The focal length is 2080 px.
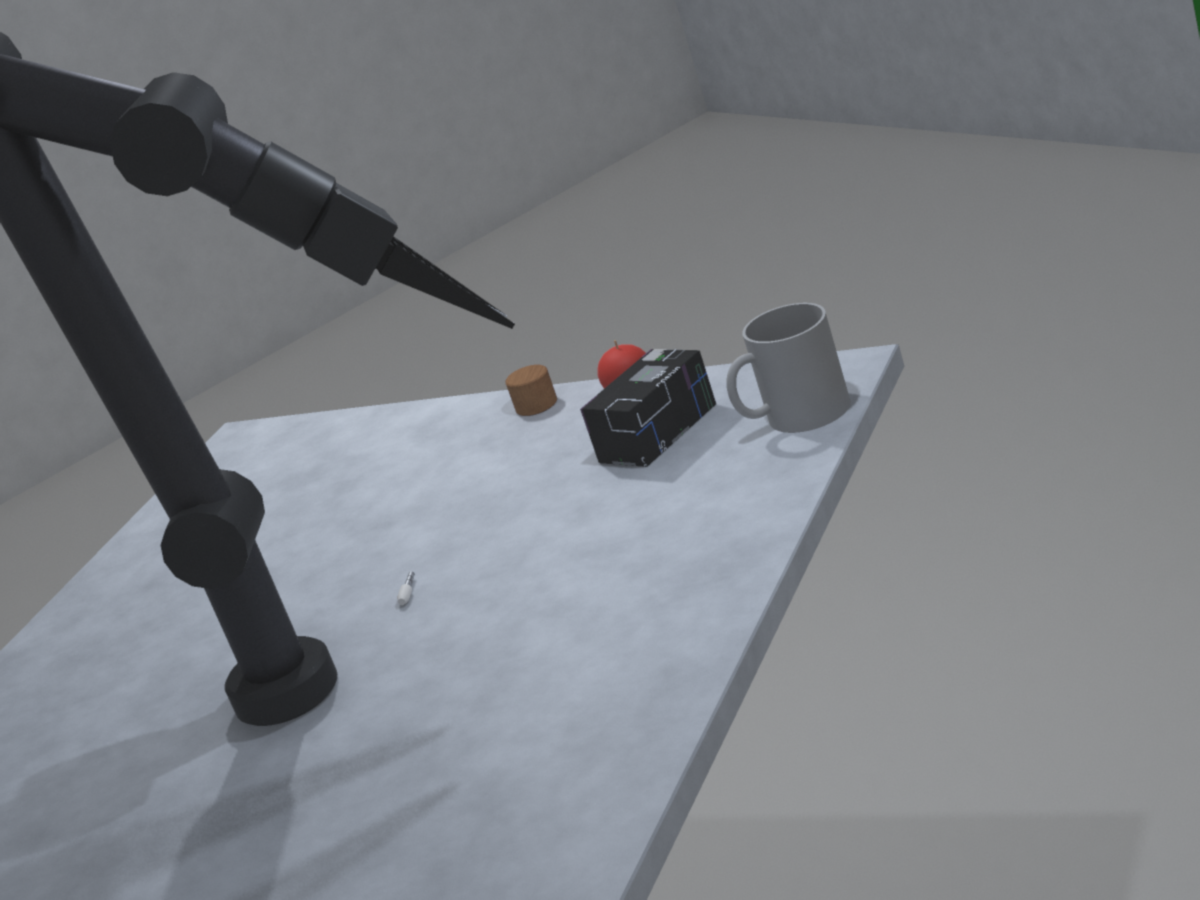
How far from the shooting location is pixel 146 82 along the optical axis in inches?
199.69

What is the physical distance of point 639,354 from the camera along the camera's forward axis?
2279 millimetres

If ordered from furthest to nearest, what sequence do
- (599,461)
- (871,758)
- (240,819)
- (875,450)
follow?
1. (875,450)
2. (871,758)
3. (599,461)
4. (240,819)

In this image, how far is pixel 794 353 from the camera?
206.0cm

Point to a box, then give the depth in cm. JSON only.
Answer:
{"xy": [648, 407], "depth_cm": 213.1}

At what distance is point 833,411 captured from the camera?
2.096 metres

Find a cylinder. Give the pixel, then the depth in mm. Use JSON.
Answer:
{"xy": [531, 390], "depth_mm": 2324}

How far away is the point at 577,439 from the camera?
2.247m

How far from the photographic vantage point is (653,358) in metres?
2.207

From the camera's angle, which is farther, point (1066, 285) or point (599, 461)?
point (1066, 285)

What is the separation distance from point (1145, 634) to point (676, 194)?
8.748ft

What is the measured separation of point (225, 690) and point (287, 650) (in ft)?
0.244

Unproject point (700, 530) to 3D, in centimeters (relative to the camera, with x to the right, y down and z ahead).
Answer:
(9.6, 7.7, 198.2)

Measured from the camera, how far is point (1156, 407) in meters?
3.745

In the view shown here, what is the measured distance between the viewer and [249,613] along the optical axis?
187.0 centimetres

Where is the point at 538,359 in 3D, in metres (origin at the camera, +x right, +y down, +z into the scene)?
(-0.143, -0.210, 4.827)

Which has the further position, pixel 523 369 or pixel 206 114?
pixel 523 369

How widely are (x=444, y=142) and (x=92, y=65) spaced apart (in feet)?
3.327

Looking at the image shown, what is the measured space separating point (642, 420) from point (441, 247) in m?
3.602
